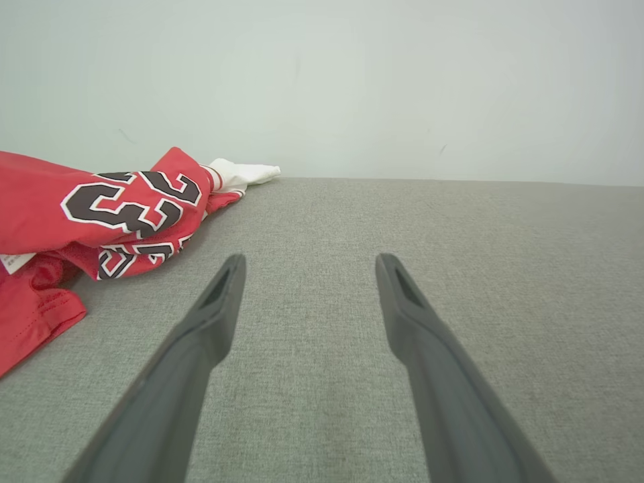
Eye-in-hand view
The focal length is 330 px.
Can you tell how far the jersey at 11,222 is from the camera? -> 20.6 cm.
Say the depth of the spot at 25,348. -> 19.7 cm.
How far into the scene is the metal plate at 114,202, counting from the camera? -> Not in the image.
